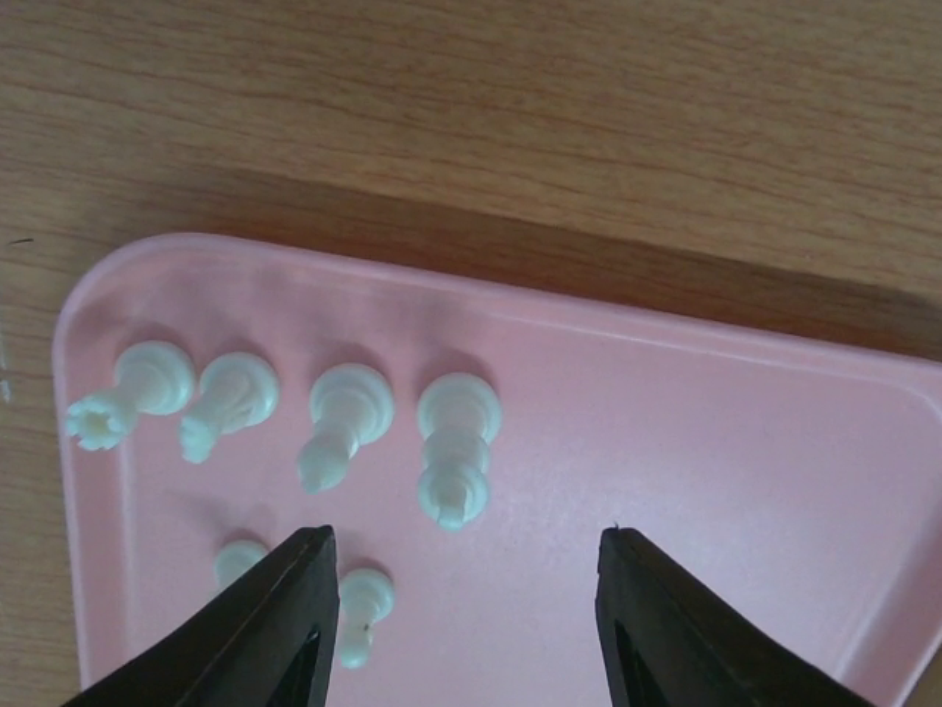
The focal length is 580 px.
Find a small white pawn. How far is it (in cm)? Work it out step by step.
Position in the image: (155, 376)
Edge pixels: (85, 448), (182, 351)
Span in the image = √((182 − 85)² + (448 − 351)²) = 137 px
Actual span ≈ 2.9 cm
Distance from the camera = focal length × actual span ÷ span in the image = 580 × 2.9 ÷ 137 = 12.3 cm
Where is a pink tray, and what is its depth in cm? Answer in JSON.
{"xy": [776, 460], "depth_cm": 14.1}
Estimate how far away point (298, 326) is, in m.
0.131
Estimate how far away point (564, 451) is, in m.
0.141
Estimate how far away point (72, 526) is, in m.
0.140
